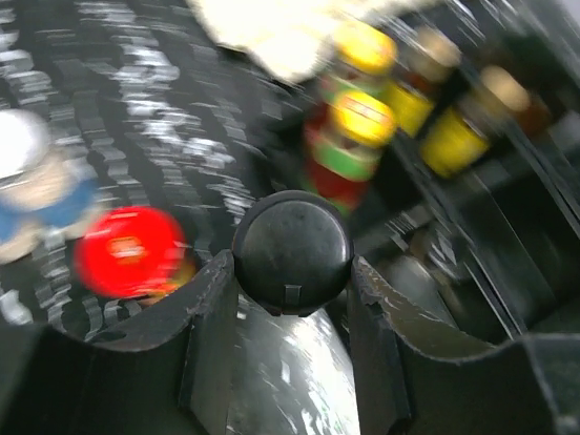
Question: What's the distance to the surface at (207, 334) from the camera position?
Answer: 0.074 m

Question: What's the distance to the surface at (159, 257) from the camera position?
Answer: 0.293 m

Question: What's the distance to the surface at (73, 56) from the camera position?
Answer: 0.491 m

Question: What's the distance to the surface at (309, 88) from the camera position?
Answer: 0.505 m

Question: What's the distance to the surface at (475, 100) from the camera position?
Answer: 0.362 m

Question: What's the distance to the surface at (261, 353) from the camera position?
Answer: 0.098 m

